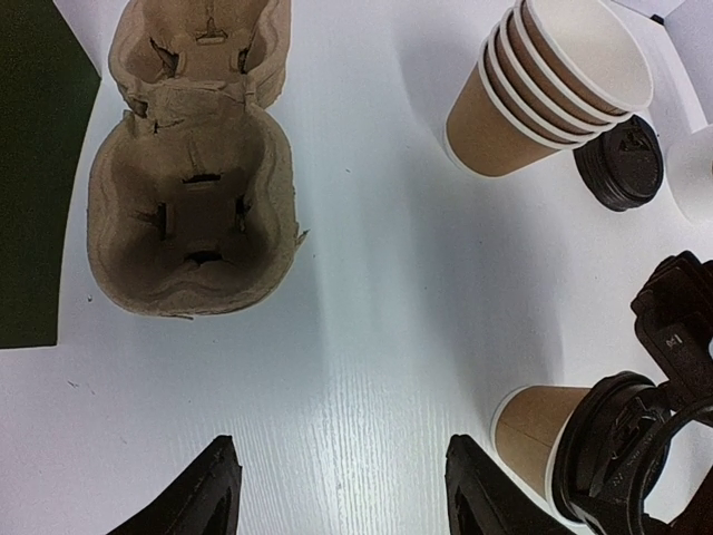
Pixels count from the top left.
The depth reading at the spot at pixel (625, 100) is 0.137 metres.
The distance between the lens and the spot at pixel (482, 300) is 0.259 metres.
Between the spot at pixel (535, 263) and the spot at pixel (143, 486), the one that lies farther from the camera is the spot at pixel (535, 263).
